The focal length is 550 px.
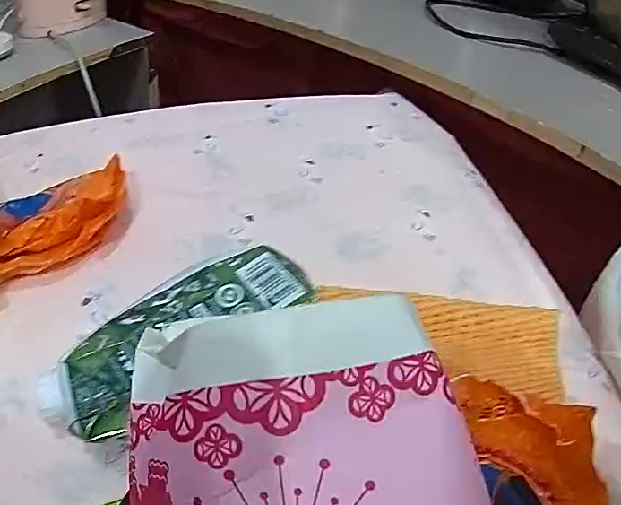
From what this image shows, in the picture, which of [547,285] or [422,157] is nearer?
[547,285]

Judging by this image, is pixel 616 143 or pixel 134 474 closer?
pixel 134 474

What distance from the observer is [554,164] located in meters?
0.484

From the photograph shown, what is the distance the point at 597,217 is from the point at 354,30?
331 millimetres

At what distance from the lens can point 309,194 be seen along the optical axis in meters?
0.391

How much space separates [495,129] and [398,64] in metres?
0.118

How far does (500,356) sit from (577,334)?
66mm

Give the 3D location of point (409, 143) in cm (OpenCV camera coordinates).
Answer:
(8.1, -9.1, 44.8)

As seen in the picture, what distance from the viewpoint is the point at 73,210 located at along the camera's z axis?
0.328 m

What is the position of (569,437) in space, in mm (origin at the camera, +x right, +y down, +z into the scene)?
(114, 78, 213)

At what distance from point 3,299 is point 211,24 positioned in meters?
0.561

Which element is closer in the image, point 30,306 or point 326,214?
point 30,306

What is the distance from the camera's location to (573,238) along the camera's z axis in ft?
1.803

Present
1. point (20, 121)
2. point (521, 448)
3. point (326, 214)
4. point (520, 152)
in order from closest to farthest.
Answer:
point (521, 448) → point (326, 214) → point (520, 152) → point (20, 121)

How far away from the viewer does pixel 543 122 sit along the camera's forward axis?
456 mm

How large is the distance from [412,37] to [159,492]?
60.0 cm

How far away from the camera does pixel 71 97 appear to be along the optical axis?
0.679 metres

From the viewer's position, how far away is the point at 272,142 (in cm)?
44.2

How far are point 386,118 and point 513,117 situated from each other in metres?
0.117

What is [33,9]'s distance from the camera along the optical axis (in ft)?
2.336

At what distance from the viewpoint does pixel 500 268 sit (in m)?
0.342

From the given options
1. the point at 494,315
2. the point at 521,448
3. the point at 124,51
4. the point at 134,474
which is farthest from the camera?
the point at 124,51

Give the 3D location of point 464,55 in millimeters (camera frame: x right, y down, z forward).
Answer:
(165, -220, 562)
